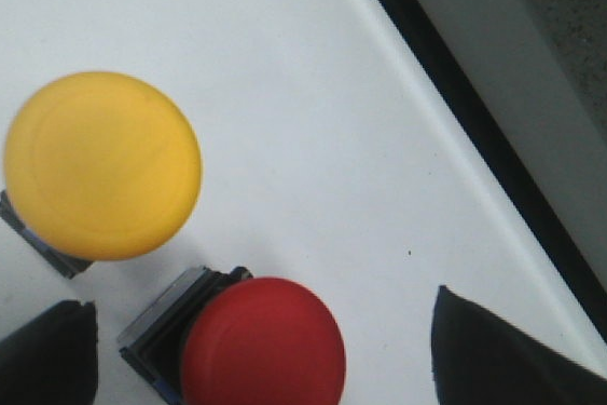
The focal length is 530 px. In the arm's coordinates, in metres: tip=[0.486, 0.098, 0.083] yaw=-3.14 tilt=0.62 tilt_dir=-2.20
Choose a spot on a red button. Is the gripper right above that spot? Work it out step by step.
Red button: pixel (263, 352)
Spot straight below the gripper: (264, 366)
Offset right in the image ≈ -0.001 m
Offset up in the image ≈ 0.003 m
Image right, in the arm's axes = (cos(yaw), sin(yaw)) = (cos(-3.14), sin(-3.14)) = (-1.000, -0.002)
Image up, in the arm's axes = (-sin(yaw), cos(yaw)) = (0.002, -1.000)
Move = offset right · image right + offset up · image up = -0.001 · (-1.000, -0.002) + 0.003 · (0.002, -1.000) = (0.001, -0.003) m
New position = tip + move = (0.486, 0.098) + (0.001, -0.003) = (0.487, 0.095) m
Distance to move = √(0.001² + (-0.003)²) = 0.003 m
Lined up (within 0.02 m)? 0.003 < 0.02, so yes
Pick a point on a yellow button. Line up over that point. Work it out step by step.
Yellow button: pixel (104, 154)
Spot straight below the gripper: (264, 366)
Offset right in the image ≈ -0.037 m
Offset up in the image ≈ 0.042 m
Image right, in the arm's axes = (cos(yaw), sin(yaw)) = (cos(-3.14), sin(-3.14)) = (-1.000, -0.002)
Image up, in the arm's axes = (-sin(yaw), cos(yaw)) = (0.002, -1.000)
Move = offset right · image right + offset up · image up = -0.037 · (-1.000, -0.002) + 0.042 · (0.002, -1.000) = (0.037, -0.042) m
New position = tip + move = (0.486, 0.098) + (0.037, -0.042) = (0.523, 0.056) m
Distance to move = √(0.037² + (-0.042)²) = 0.056 m
Lined up already (within 0.02 m)? 0.056 ≥ 0.02, so no
